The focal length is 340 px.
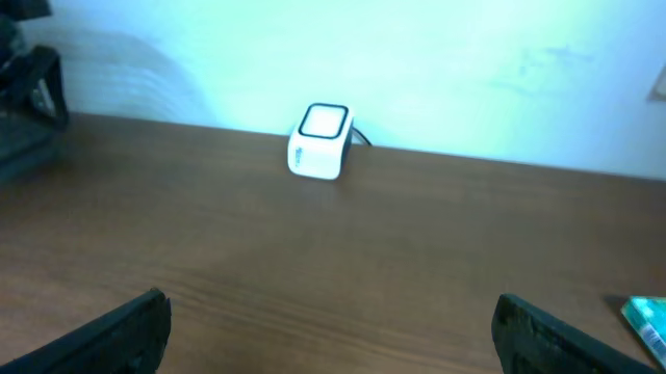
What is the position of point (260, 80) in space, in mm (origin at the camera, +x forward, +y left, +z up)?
(664, 136, 208)

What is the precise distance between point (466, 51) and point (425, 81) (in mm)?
79

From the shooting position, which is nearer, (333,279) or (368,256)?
(333,279)

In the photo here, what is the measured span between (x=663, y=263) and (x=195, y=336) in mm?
545

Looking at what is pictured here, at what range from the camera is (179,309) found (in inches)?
13.94

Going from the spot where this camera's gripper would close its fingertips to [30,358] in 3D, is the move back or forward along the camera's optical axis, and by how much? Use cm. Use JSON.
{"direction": "back", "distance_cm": 3.7}

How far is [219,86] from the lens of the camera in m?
0.694

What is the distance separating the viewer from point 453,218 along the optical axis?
0.476 meters

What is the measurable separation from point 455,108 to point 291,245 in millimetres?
384

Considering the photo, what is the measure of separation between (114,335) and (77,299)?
14.98 inches

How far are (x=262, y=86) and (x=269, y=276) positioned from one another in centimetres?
41.7

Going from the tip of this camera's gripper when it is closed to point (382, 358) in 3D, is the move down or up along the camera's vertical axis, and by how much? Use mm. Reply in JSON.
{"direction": "down", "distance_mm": 125}

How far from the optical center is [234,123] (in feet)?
2.398

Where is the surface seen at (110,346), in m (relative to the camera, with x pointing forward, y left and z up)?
(0.070, 0.046, -0.034)

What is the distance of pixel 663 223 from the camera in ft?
1.539

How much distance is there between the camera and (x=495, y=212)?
0.488 meters

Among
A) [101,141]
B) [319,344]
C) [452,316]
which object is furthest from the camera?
[101,141]

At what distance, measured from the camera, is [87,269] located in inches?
15.64

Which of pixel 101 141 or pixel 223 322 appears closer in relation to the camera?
pixel 223 322

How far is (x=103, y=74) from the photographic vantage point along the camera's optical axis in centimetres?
74.6

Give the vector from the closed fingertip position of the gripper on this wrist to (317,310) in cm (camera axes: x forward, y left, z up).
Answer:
(25.7, 1.2, -9.5)

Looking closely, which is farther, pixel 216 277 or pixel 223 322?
pixel 216 277

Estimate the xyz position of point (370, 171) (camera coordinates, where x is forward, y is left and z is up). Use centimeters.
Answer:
(58.3, -7.1, 2.4)

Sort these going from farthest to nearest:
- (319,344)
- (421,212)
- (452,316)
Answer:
(421,212), (452,316), (319,344)

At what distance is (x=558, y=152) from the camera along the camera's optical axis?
595mm

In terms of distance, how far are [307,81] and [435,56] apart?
23.3cm

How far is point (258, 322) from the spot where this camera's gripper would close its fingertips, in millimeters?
277
